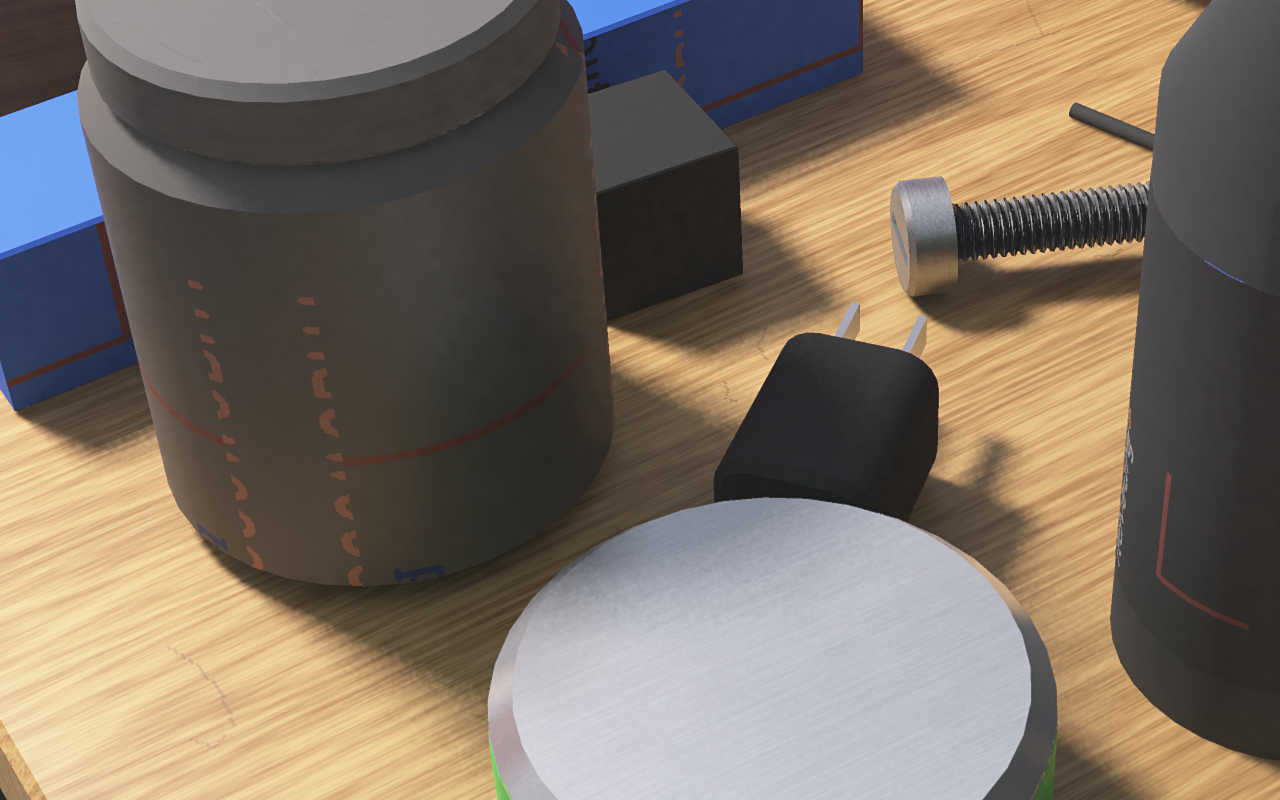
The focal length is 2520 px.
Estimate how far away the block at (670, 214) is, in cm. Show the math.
Real size ~ 4.5 cm
Edge pixels: (659, 71), (677, 296)
Size in pixels = sqrt((677 - 659)**2 + (296 - 71)**2) = 226 px
Distance from the camera = focal length * real size / size in pixels = 2520 * 4.5 / 226 = 50.2 cm
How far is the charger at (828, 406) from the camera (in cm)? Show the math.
Real size ~ 3.3 cm
Edge pixels: (755, 399), (937, 418)
Size in pixels = sqrt((937 - 755)**2 + (418 - 399)**2) = 183 px
Distance from the camera = focal length * real size / size in pixels = 2520 * 3.3 / 183 = 45.4 cm
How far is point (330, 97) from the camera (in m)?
0.37
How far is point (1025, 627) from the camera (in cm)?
38.1
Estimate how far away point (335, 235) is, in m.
0.39
